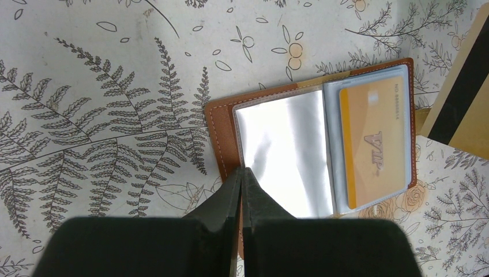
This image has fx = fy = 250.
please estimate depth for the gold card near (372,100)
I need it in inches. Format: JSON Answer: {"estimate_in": 6.5}
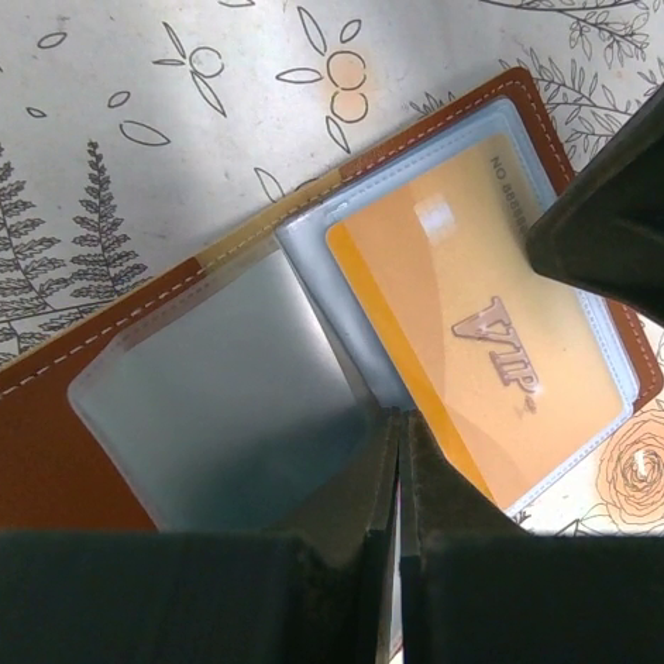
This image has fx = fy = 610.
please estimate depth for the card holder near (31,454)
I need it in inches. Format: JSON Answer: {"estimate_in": 4.8}
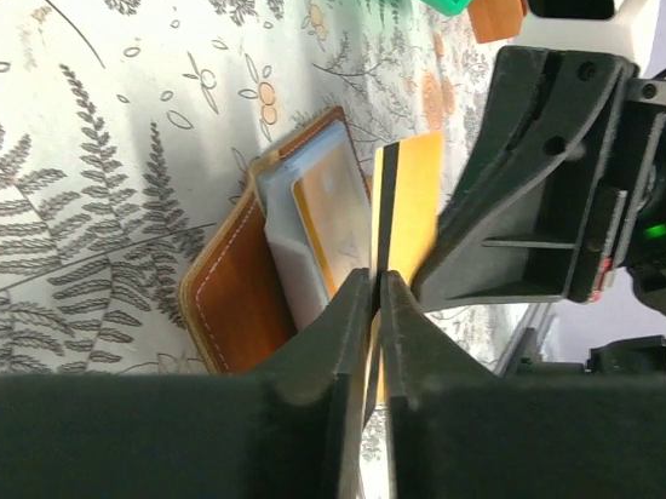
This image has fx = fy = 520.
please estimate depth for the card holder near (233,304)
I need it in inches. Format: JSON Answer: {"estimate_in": 6.2}
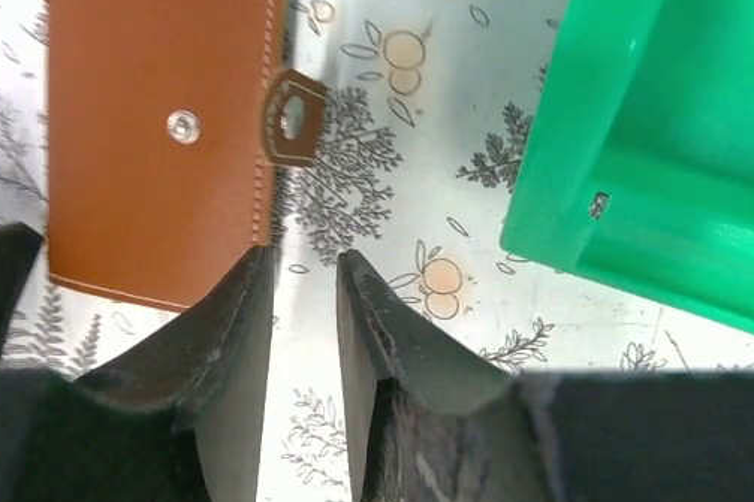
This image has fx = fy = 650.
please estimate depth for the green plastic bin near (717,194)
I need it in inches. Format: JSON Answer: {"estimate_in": 4.5}
